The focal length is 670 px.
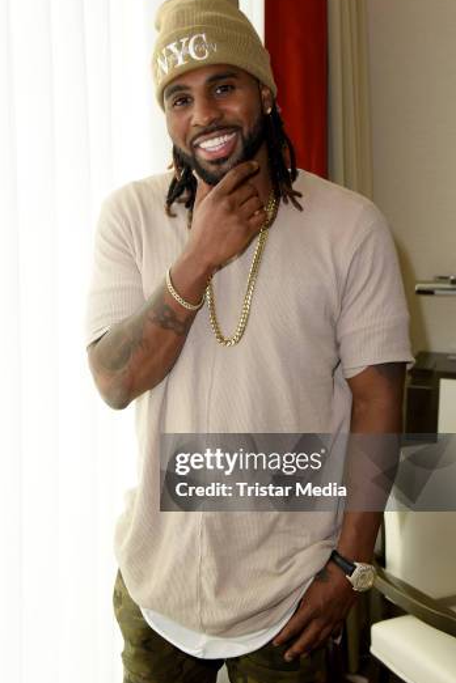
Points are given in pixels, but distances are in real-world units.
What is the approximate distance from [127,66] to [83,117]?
0.23 metres

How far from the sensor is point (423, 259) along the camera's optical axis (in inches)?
110

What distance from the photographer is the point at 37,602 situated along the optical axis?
1.51 meters

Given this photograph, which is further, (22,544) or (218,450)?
(22,544)

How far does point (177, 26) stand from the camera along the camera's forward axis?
1101mm

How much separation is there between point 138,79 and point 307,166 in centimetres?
77

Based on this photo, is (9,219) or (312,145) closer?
(9,219)

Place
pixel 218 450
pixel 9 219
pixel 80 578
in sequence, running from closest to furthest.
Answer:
pixel 218 450, pixel 9 219, pixel 80 578

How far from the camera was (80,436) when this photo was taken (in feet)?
5.22

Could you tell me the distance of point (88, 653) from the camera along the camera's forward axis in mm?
1642

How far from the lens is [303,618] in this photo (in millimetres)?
1065

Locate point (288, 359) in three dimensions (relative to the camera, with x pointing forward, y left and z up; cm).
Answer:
(108, -10, -3)

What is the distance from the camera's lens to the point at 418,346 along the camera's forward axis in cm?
286

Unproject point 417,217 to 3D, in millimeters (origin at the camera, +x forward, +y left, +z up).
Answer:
(2789, -789, 516)

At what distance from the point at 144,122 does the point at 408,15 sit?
157cm

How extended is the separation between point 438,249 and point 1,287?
1939 mm

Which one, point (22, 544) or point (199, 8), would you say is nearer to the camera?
point (199, 8)

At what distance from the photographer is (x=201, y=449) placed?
42.9 inches

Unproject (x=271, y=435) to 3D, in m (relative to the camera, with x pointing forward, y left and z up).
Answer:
(1.09, -0.07, -0.15)

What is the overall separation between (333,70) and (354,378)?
62.9 inches

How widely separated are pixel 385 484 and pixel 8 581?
84 centimetres

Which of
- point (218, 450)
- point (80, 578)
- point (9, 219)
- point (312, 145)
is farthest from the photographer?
point (312, 145)

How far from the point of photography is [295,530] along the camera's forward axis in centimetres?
108
